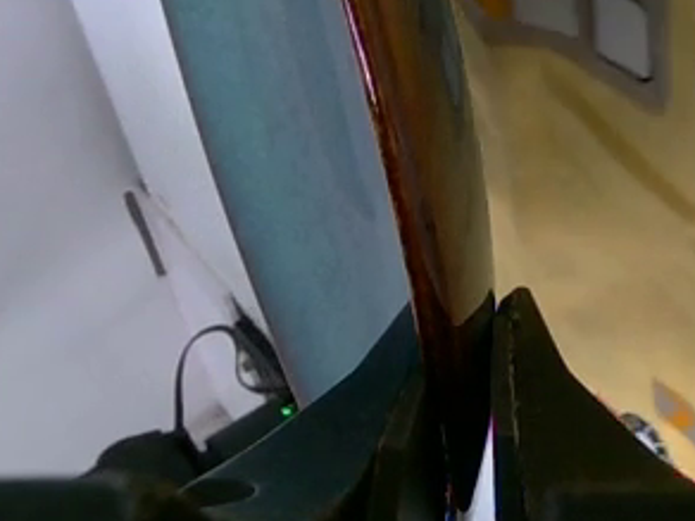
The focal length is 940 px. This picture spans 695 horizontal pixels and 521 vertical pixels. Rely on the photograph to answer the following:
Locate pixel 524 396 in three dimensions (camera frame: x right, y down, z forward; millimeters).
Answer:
(18, 14, 96)

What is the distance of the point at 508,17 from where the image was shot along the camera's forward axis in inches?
8.14

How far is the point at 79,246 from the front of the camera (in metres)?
0.84

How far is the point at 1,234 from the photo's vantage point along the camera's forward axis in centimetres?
79.7

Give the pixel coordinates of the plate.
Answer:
(253, 79)

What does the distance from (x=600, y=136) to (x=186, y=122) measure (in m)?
0.38

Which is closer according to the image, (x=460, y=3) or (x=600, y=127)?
(x=600, y=127)

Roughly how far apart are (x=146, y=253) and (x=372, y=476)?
815mm

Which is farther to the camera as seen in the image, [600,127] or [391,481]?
[600,127]

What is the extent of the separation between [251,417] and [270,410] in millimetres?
14

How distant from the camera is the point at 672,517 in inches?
1.26

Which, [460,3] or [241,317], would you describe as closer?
[460,3]

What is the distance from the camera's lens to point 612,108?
0.19 meters

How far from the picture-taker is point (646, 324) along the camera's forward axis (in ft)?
0.72

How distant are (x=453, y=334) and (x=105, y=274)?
0.78 m

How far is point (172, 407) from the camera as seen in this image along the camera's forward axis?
98.3 cm

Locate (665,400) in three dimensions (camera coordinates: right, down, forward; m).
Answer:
(0.079, 0.035, 0.228)

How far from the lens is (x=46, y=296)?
33.29 inches
